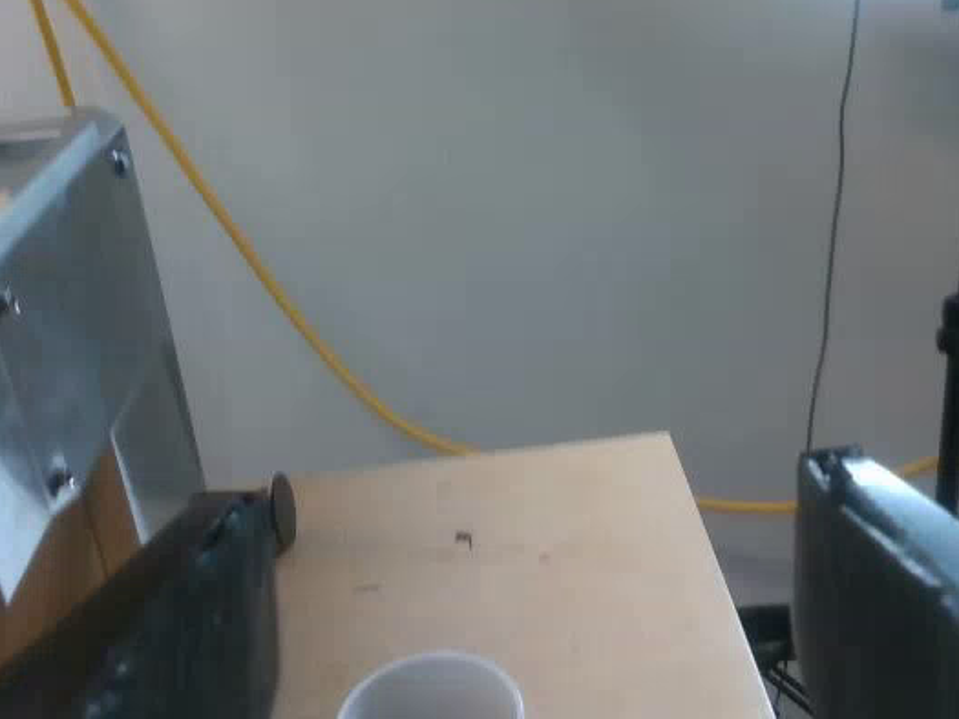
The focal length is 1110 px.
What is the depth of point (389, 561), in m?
0.726
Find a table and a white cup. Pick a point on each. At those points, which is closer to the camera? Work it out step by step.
Table: at (550, 519), depth ≈ 75.5 cm
White cup: at (430, 687), depth ≈ 50.8 cm
Compare the depths: 50.8 < 75.5
Closer to the camera: white cup
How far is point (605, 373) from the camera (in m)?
1.384
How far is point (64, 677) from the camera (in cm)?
7.7
